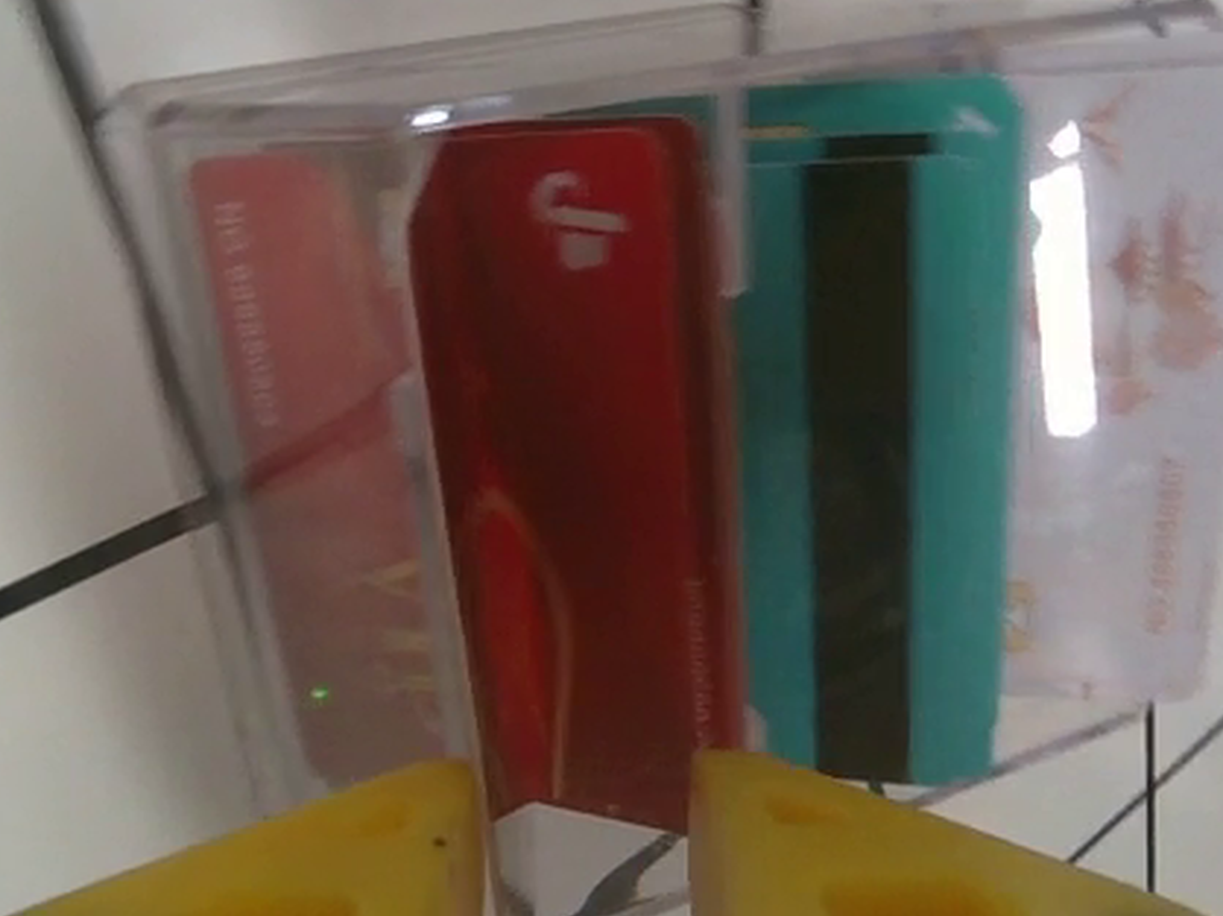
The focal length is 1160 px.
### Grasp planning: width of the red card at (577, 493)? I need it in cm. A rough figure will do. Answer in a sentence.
The red card at (577, 493) is roughly 3 cm across.

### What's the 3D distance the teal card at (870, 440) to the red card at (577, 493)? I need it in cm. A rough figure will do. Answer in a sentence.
The real-world distance between the teal card at (870, 440) and the red card at (577, 493) is approximately 4 cm.

